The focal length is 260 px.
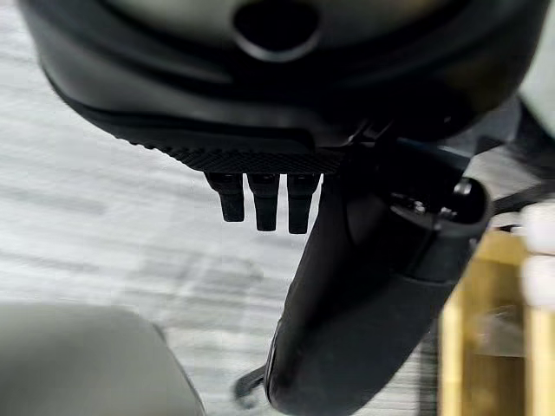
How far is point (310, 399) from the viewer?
8.0 centimetres

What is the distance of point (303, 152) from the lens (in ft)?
0.203

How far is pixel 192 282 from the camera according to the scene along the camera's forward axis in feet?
1.783

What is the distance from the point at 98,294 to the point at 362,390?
0.568m

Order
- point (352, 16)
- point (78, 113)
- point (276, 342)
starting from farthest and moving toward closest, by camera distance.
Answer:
point (276, 342) > point (78, 113) > point (352, 16)

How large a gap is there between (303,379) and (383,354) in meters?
0.024

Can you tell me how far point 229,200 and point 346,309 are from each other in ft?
0.357

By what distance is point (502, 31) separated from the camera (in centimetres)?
3.4

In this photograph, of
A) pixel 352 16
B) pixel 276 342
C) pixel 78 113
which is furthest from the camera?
pixel 276 342

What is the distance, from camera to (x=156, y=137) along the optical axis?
0.211 ft

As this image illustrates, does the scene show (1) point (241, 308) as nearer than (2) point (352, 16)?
No

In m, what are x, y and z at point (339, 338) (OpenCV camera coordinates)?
(0.013, 0.032, 0.069)

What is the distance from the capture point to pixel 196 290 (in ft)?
1.779

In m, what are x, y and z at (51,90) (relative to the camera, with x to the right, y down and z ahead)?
(-0.484, -0.257, 0.533)

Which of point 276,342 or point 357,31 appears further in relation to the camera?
point 276,342

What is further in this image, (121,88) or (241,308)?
(241,308)

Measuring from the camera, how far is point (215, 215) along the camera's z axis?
581 mm

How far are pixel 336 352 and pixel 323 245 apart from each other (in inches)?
1.27

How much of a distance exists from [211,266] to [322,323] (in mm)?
528

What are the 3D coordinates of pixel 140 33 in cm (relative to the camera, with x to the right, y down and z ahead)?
(-2.2, -2.7, 3.9)

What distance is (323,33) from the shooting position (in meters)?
0.038

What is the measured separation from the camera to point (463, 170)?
49 millimetres
